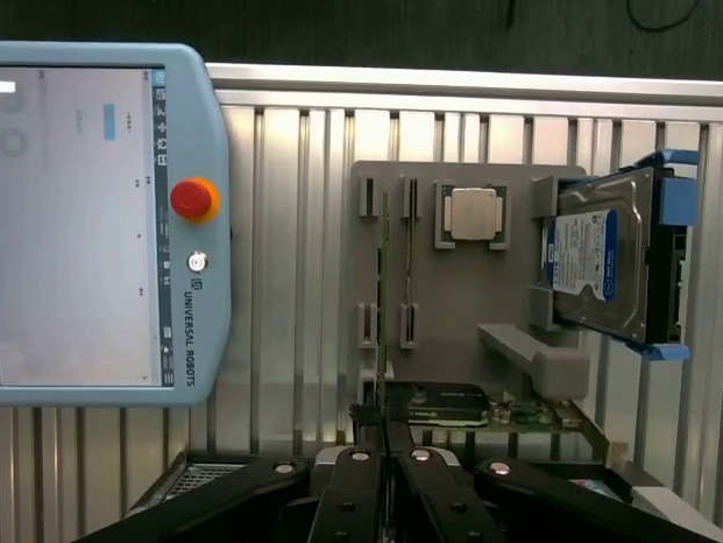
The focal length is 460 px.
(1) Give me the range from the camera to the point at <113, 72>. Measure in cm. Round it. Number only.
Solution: 36
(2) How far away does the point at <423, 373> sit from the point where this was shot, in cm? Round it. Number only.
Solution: 41
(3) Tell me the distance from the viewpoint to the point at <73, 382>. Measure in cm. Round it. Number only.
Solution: 38
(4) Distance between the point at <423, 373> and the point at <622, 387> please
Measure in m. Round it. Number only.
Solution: 0.19
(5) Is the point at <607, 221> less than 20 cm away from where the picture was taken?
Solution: Nope.
